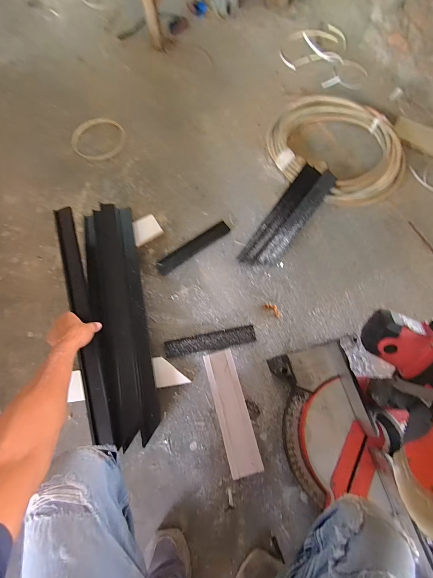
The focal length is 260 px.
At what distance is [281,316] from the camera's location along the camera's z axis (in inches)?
29.14

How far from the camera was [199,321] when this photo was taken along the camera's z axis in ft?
2.422

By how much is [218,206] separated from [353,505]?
2.588 feet

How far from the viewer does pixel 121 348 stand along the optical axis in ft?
2.129

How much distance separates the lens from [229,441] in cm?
60.4

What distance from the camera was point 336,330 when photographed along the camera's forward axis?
2.366ft

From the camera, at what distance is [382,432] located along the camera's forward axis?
0.560m

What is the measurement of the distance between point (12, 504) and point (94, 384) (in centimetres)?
36.6

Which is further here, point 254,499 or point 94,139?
point 94,139

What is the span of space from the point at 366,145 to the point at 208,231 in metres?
0.643

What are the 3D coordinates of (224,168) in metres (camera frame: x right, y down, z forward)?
(0.030, -0.426, 0.925)

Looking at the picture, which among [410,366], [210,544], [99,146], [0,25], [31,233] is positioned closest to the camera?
[410,366]

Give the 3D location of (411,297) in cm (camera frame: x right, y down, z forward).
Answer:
(56.6, 2.4, 75.5)

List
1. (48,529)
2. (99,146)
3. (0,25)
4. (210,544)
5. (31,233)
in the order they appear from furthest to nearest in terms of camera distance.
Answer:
(0,25)
(99,146)
(31,233)
(210,544)
(48,529)

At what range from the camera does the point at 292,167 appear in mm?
852

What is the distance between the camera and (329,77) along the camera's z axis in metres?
1.034

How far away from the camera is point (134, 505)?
596 millimetres

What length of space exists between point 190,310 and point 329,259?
45.3 centimetres

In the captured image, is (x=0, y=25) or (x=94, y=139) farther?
(x=0, y=25)

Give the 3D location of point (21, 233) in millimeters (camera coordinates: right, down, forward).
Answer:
(-636, -180, 851)

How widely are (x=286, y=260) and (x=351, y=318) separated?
243 mm

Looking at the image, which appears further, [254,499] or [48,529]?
[254,499]

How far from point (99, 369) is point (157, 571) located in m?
0.423
